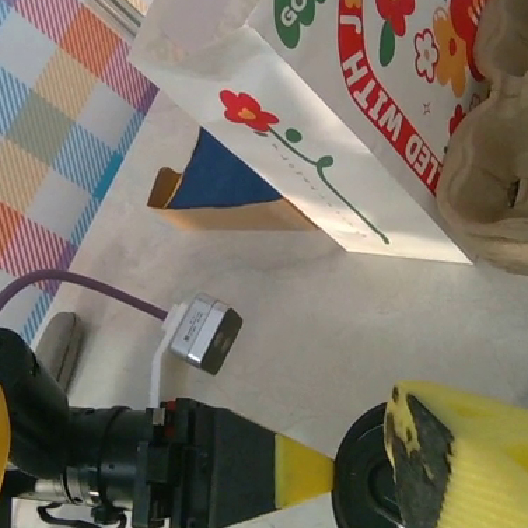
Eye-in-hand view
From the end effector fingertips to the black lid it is twenty-three centimetres.
